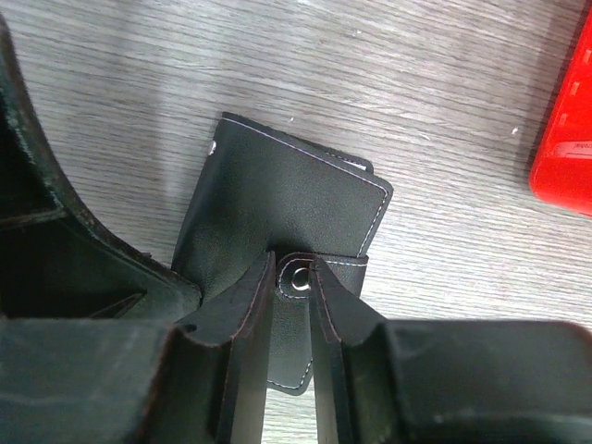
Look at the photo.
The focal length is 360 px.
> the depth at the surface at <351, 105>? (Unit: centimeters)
16.5
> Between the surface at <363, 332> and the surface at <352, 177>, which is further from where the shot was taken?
surface at <352, 177>
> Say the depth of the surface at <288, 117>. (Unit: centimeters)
16.1
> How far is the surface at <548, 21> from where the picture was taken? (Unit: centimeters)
17.3
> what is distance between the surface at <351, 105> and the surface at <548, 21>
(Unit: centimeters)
10.7
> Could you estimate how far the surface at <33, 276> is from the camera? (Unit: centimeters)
8.1
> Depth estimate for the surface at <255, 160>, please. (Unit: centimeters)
14.7
